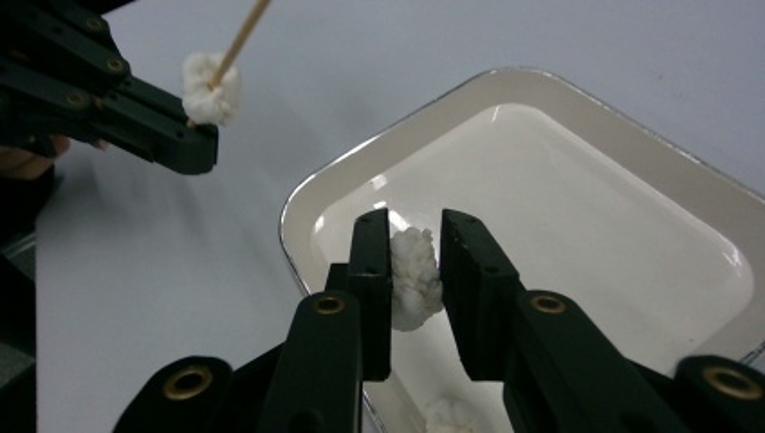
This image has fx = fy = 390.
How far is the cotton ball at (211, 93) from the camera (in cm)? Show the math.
Actual span ≈ 2.2 cm
Opposite edges: (211, 55), (211, 121)
Apparent span = 121 - 55 = 66 px
Distance from the camera = focal length * actual span / apparent span = 390 * 2.2 / 66 = 13.0 cm
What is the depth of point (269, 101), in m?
0.249
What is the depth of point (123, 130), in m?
0.145
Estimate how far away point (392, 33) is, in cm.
26.5
